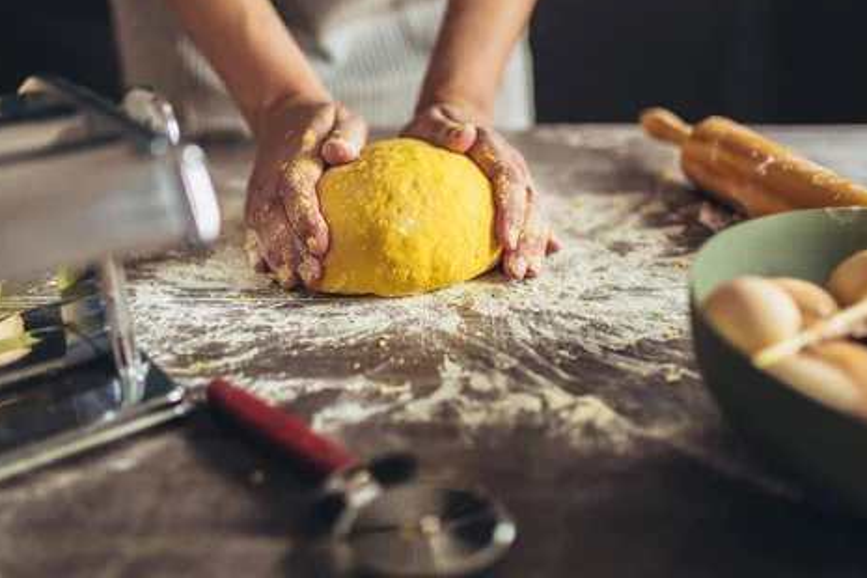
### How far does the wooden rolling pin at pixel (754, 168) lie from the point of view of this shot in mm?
around 1101 mm

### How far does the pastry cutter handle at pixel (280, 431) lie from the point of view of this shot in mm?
around 806 mm

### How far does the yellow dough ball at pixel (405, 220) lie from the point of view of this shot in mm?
around 990 mm

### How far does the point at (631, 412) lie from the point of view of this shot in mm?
around 849 mm

